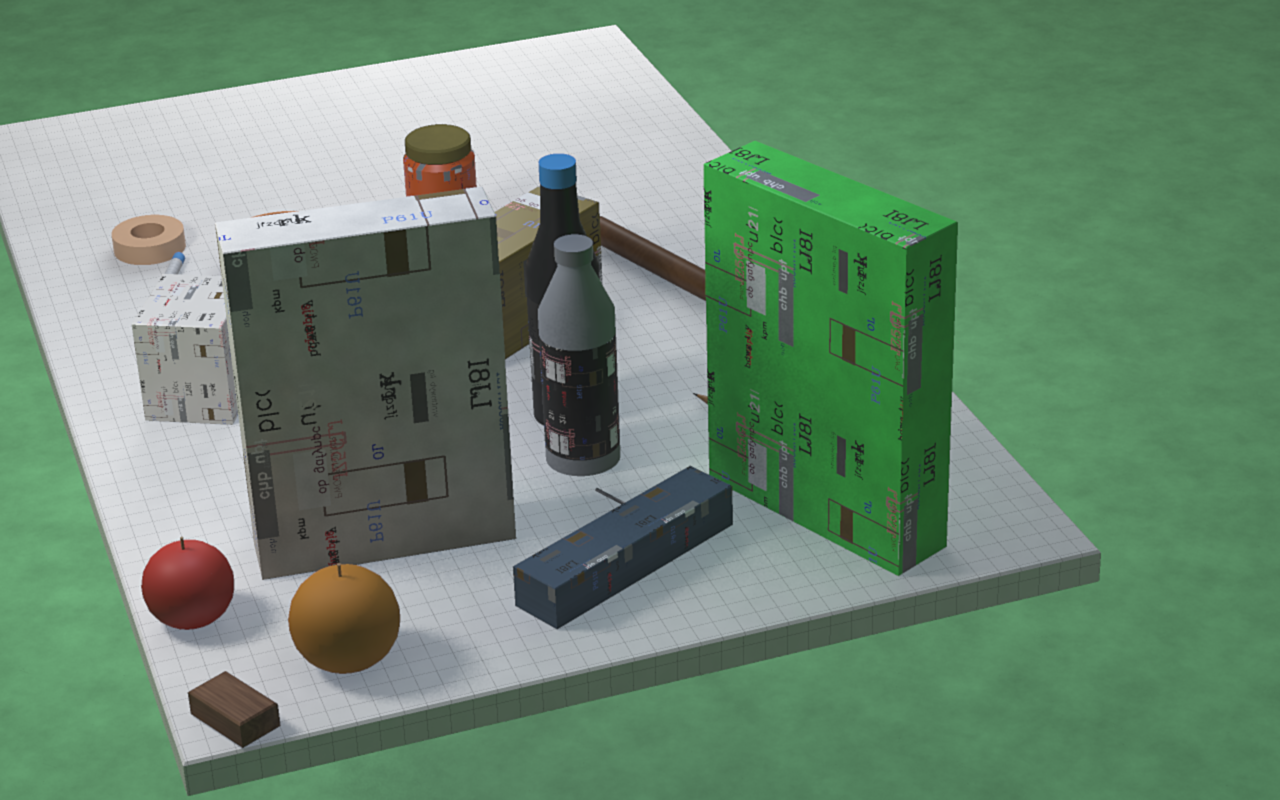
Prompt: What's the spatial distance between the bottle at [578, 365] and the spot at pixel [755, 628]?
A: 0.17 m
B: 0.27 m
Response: B: 0.27 m

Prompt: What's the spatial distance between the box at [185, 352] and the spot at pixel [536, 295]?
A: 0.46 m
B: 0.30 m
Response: B: 0.30 m

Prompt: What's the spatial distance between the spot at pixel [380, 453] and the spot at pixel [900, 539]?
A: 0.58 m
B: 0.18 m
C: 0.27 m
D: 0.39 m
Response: D: 0.39 m

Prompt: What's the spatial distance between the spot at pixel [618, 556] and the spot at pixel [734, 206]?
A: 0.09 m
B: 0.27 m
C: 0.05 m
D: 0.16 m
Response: B: 0.27 m

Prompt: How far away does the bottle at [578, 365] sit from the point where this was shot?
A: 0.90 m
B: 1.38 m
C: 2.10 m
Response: C: 2.10 m

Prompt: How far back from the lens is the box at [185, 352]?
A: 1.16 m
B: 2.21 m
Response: B: 2.21 m

